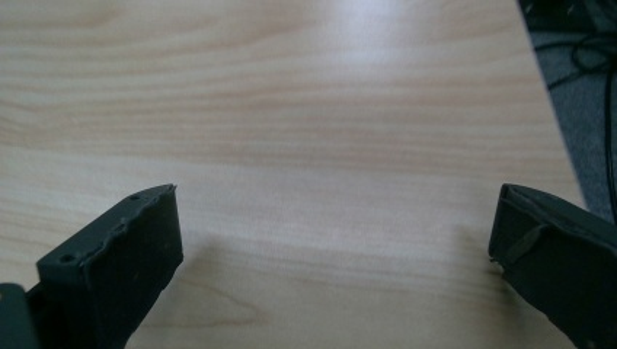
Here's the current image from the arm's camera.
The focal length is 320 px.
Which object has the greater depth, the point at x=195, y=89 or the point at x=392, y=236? The point at x=195, y=89.
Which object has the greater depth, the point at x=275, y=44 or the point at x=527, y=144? The point at x=275, y=44.
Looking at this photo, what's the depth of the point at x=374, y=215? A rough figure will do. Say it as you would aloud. Four inches.
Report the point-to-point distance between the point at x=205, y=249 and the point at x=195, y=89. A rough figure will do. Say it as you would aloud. Three inches.
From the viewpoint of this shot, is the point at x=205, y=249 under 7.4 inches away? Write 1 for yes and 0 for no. 1
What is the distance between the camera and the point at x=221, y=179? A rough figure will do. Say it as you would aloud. Four inches.
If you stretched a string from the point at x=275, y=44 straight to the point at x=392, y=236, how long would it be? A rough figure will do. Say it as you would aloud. Four inches.
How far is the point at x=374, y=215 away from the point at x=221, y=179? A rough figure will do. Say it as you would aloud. Two inches.
